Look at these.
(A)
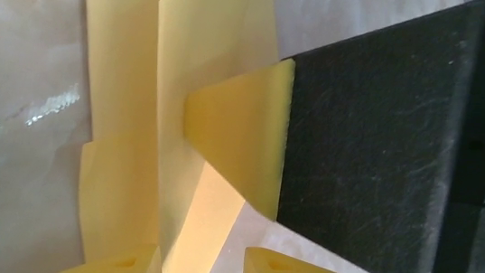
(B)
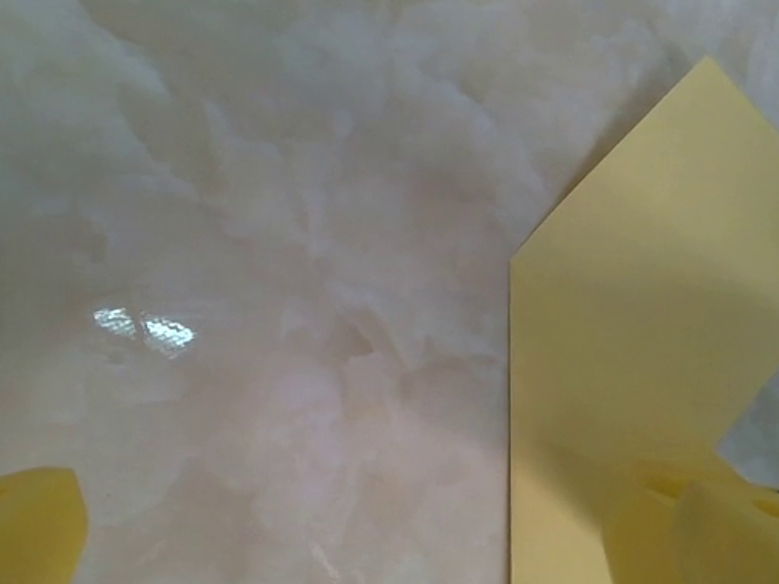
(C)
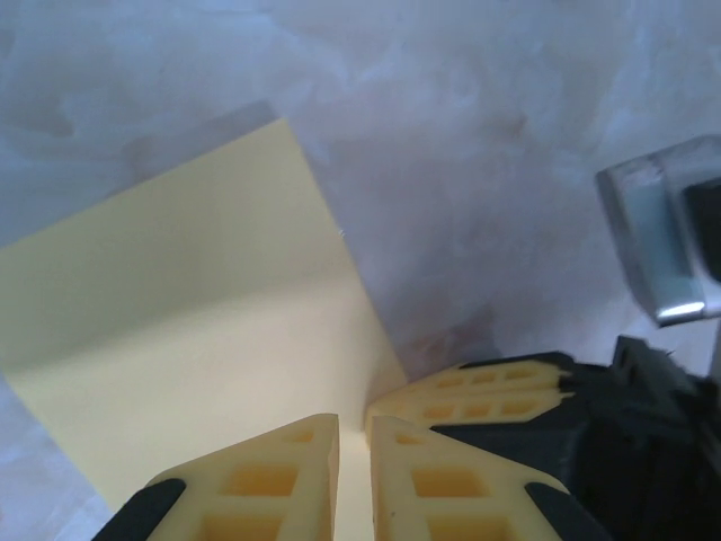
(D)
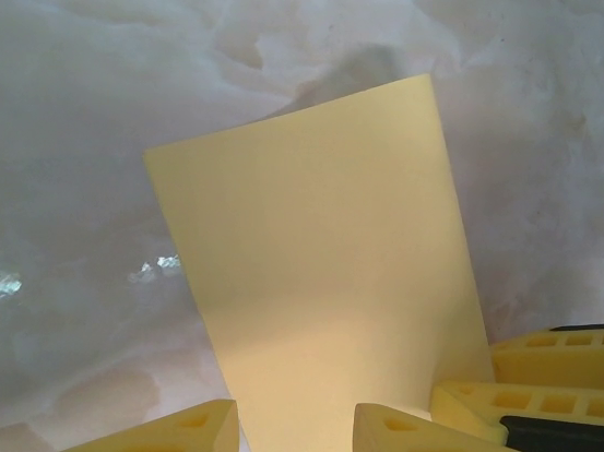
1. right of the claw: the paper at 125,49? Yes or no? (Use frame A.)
no
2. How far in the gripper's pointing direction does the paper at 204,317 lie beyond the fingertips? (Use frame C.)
3.9 centimetres
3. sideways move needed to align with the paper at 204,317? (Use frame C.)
left: 4.4 centimetres
